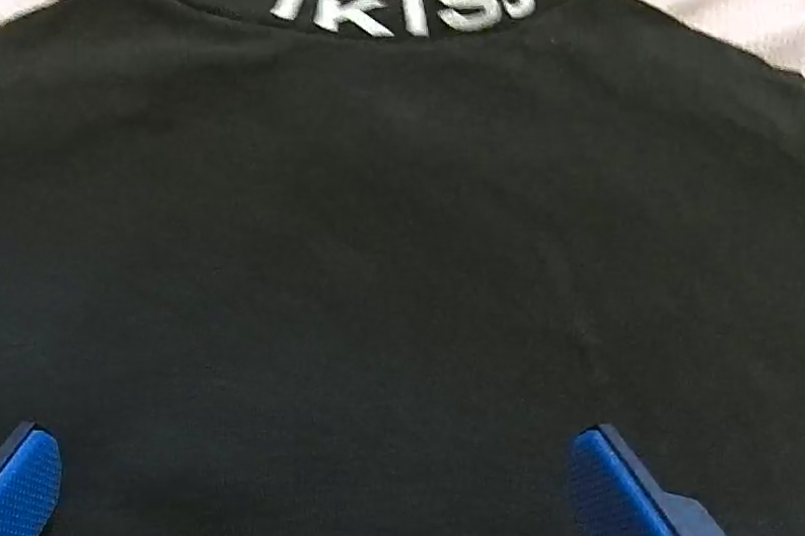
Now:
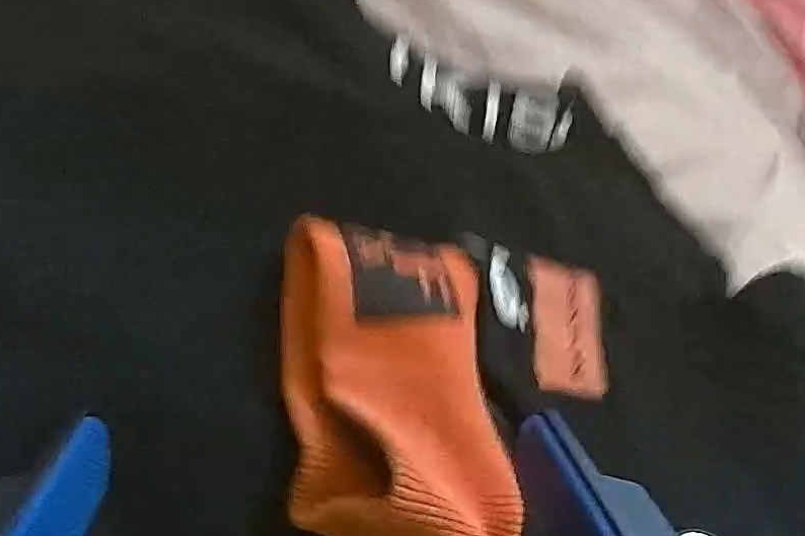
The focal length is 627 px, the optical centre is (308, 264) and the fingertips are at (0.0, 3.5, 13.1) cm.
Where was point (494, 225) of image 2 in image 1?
[448, 118]
